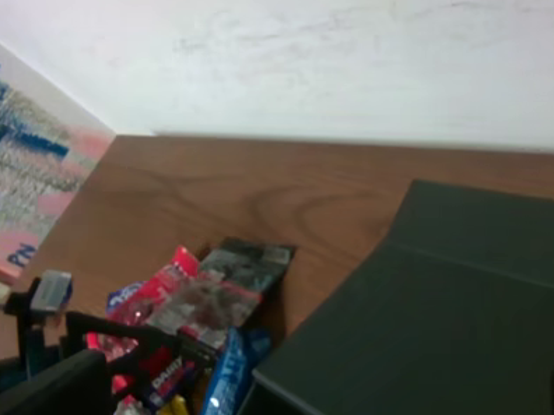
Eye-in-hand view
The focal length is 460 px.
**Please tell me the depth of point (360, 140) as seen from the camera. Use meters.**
0.592

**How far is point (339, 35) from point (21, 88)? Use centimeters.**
91.6

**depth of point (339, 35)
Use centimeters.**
45.7

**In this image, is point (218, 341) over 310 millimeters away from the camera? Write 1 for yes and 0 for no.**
1

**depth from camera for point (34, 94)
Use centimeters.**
111.9

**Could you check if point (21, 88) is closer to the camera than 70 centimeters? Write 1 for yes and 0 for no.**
0

